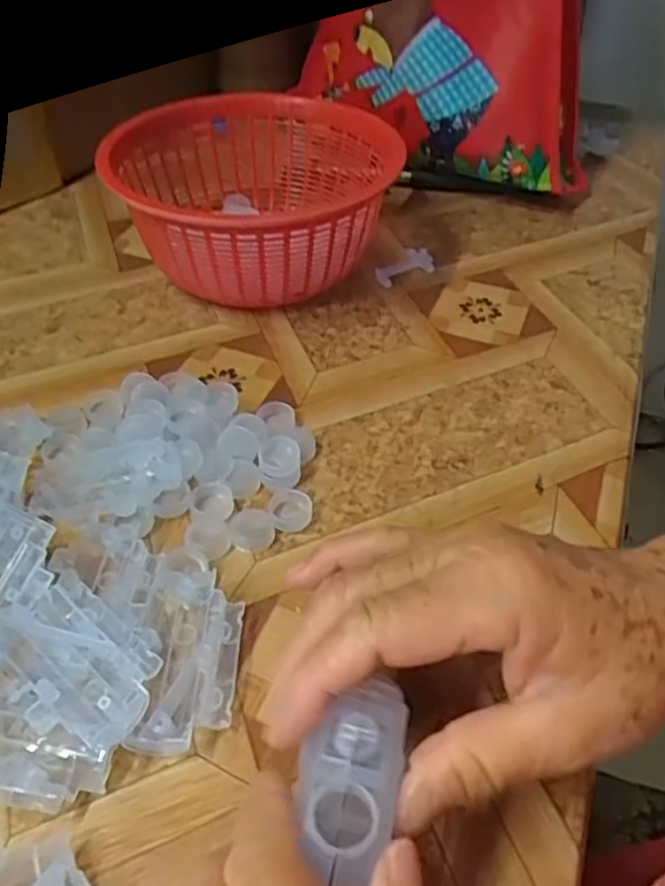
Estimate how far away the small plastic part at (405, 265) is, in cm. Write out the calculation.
Edges: (375, 277), (432, 257)
True size ≈ 4.2 cm
Size in pixels = √((432 − 375)² + (277 − 257)²) = 60 px
Focal length ≈ 710 px
Depth = focal length × true size / size in pixels = 710 × 4.2 / 60 = 49.7 cm
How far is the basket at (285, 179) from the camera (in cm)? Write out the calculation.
Edges: (95, 165), (405, 165)
True size ≈ 21.2 cm
Size in pixels = 405 − 95 = 310 px
Depth = focal length × true size / size in pixels = 710 × 21.2 / 310 = 48.6 cm
